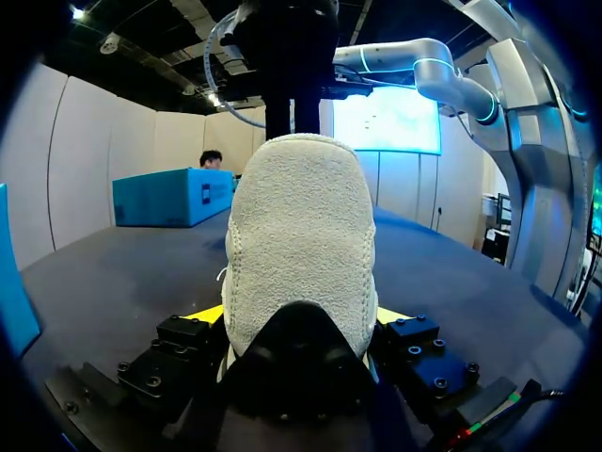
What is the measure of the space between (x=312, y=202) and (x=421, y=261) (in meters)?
0.27

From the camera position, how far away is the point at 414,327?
0.243ft

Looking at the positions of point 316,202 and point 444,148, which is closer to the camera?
point 316,202

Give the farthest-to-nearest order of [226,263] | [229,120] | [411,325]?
[229,120], [226,263], [411,325]

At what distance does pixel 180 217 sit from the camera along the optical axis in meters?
0.42

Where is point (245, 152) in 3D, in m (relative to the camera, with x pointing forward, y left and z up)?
(2.414, 0.713, 1.035)

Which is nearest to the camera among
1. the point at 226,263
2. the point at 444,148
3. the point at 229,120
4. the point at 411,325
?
the point at 411,325

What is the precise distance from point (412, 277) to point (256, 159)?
23.1cm

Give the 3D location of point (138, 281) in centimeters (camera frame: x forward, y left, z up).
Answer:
(17.7, 19.4, -6.1)

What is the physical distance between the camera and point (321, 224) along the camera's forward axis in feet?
0.28

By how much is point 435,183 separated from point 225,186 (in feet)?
7.85

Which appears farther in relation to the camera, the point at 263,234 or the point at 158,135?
the point at 158,135

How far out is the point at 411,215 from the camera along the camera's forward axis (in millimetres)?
2055

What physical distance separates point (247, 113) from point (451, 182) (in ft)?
9.30

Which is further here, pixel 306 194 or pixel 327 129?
pixel 327 129

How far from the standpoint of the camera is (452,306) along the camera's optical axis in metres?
0.15

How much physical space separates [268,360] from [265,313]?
23 millimetres

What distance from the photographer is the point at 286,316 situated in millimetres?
71

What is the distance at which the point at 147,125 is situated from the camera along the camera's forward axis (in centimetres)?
164.6

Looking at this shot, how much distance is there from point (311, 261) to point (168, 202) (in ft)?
1.52

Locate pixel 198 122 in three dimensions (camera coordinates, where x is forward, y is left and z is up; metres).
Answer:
(2.317, 1.455, 1.565)

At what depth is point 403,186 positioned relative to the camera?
6.606 feet

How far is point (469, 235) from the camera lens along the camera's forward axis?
1977 millimetres
